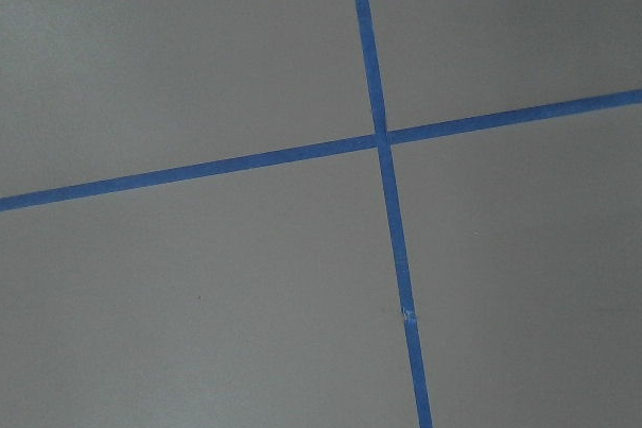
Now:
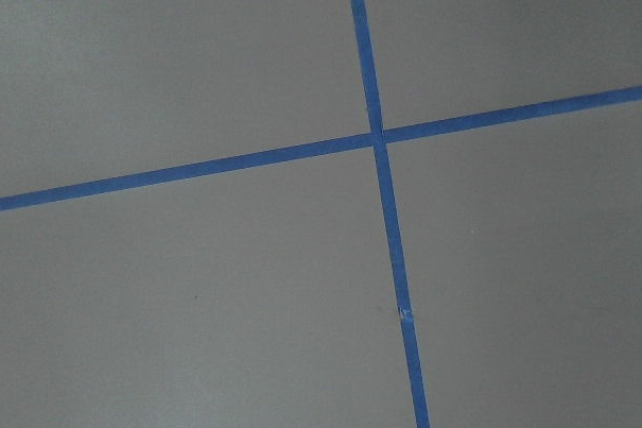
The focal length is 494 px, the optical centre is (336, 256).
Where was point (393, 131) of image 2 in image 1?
[397, 132]
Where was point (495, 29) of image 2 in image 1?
[499, 31]
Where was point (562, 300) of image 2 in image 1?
[566, 301]
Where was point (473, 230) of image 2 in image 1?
[477, 232]
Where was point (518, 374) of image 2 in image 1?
[521, 375]
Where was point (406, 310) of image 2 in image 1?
[410, 311]
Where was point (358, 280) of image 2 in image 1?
[361, 281]
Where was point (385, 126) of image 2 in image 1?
[389, 128]
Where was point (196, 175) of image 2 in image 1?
[201, 176]
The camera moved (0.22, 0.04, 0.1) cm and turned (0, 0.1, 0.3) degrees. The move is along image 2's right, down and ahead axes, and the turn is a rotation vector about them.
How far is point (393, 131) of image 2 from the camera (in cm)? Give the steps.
Match in image 1: (397, 132)
Lens distortion: small
With the camera's turn undone = (397, 132) rotated by (0, -0.1, -0.3) degrees = (395, 132)
Parallax in x = 395 - 393 = 2 px, too small to triangulate
Depth by eye ~ 36.6 cm
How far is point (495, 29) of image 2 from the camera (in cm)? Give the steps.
Match in image 1: (499, 31)
Lens distortion: small
With the camera's turn undone = (499, 31) rotated by (0, -0.1, -0.3) degrees = (497, 30)
Parallax in x = 497 - 495 = 2 px, too small to triangulate
Depth by eye ~ 35.5 cm
